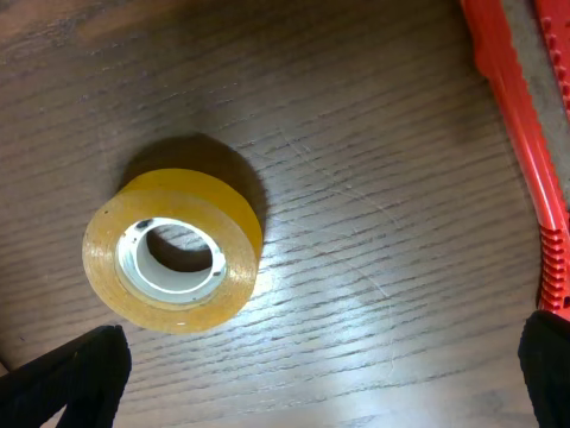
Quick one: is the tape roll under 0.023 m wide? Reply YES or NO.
NO
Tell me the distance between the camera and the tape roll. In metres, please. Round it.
0.13 m
